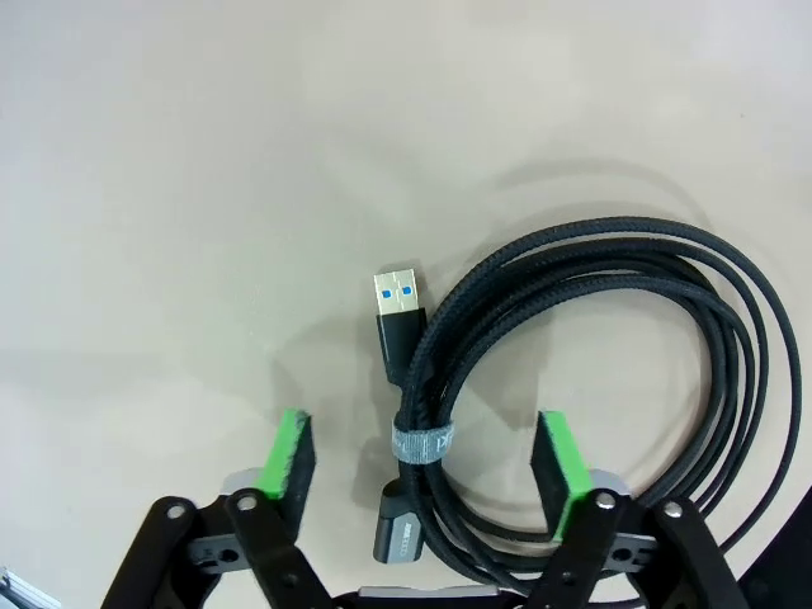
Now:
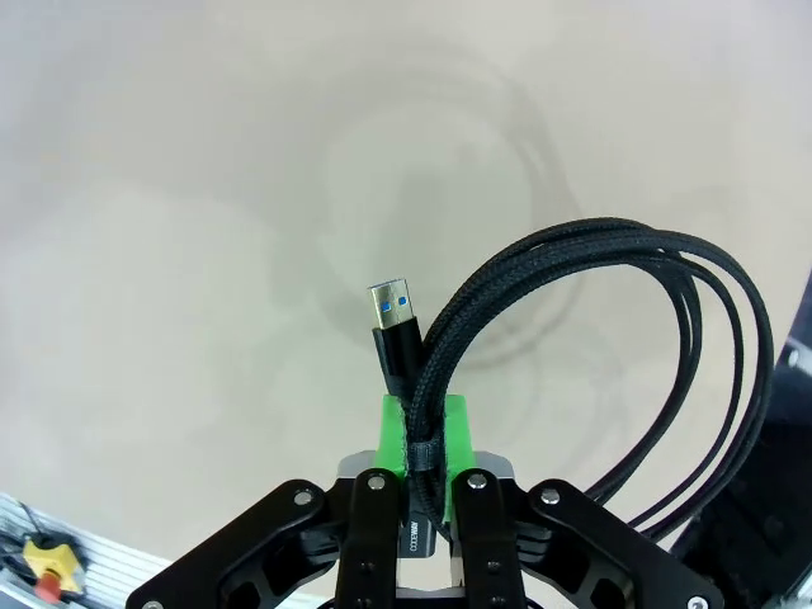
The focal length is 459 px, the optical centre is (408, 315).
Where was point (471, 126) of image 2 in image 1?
[451, 31]
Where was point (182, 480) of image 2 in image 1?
[43, 514]
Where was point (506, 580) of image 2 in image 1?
on the gripper
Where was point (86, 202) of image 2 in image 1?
out of view
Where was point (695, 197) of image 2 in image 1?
[789, 204]
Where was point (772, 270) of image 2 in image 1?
out of view
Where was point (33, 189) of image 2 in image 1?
out of view
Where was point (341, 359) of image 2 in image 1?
[215, 400]
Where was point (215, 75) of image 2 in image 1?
out of view
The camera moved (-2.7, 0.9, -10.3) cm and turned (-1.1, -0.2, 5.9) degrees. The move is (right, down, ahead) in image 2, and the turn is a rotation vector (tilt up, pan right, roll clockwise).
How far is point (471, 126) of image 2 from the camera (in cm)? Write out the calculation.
Match in image 1: (451, 31)
Lens distortion: too large to triangulate
Depth ≈ 21.7 cm
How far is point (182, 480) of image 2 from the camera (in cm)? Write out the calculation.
Match in image 1: (43, 514)
Lens distortion: too large to triangulate
Depth ≈ 27.9 cm
